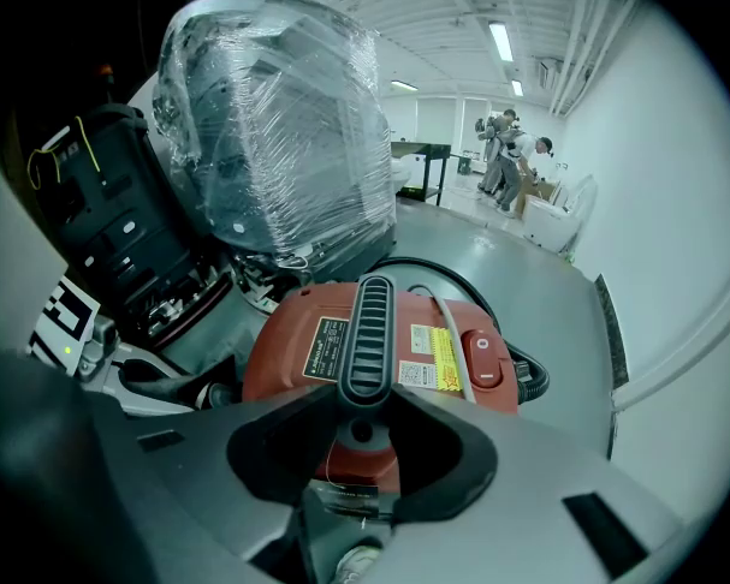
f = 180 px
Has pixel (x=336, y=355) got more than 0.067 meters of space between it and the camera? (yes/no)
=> Yes.
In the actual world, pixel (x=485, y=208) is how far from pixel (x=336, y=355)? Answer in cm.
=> I get 312.3 centimeters.
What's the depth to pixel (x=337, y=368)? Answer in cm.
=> It's about 13.1 centimeters away.
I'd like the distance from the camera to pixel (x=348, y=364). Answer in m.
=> Somewhere near 0.106 meters.
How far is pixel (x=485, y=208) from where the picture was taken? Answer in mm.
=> Approximately 2318 millimeters.
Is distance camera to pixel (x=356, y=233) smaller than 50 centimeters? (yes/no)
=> No.
